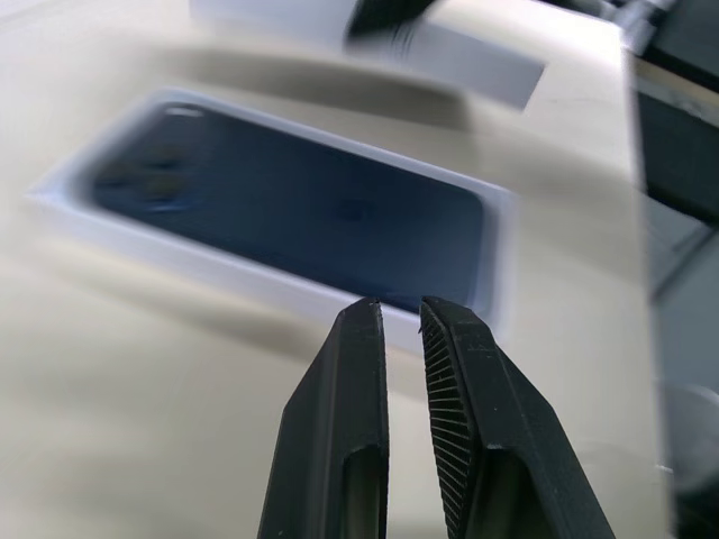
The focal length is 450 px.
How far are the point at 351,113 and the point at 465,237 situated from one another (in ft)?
0.34

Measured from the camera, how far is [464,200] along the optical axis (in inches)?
8.14

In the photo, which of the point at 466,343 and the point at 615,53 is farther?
the point at 615,53

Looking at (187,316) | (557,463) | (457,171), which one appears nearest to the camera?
(557,463)

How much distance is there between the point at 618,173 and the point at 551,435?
0.26 meters

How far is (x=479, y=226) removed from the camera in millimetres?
197

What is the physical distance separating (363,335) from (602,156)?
10.41 inches

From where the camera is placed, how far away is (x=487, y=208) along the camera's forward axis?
210mm

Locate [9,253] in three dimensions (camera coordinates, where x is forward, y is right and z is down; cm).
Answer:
(15.4, -12.4, -0.7)

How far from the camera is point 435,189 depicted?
0.21 metres

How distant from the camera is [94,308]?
0.15 meters

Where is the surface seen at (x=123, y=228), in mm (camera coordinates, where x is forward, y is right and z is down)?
(159, -86, -16)

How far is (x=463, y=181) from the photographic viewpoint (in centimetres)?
21.9

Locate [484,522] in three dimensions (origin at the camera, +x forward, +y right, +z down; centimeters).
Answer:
(6.2, 1.8, 3.6)

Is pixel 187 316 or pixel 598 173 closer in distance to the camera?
pixel 187 316

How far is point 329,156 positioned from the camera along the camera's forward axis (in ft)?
0.67

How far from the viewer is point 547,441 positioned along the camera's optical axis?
6.0 cm

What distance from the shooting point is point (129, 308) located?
150 mm

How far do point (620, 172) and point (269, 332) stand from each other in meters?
0.24

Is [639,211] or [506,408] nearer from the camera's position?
[506,408]

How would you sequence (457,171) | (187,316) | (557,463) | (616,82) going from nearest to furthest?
1. (557,463)
2. (187,316)
3. (457,171)
4. (616,82)

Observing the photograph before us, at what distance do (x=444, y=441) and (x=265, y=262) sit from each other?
104mm

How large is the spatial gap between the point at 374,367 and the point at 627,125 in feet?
1.09
